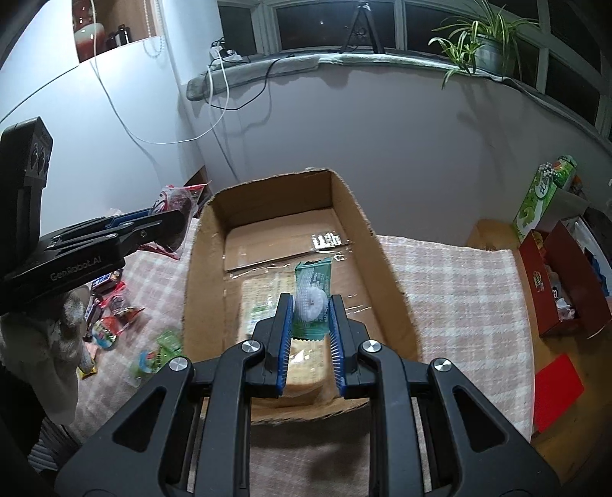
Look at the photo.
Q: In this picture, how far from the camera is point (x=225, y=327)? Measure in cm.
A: 22.3 cm or so.
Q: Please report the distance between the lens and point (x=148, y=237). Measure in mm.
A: Depth: 136 mm.
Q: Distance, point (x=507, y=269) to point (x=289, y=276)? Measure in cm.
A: Somewhere around 27.2 cm.
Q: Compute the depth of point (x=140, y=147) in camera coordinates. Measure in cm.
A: The depth is 49.2 cm.
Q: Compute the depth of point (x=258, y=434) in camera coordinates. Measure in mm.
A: Point (x=258, y=434) sits about 148 mm away.
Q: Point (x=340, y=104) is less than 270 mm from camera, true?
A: nope
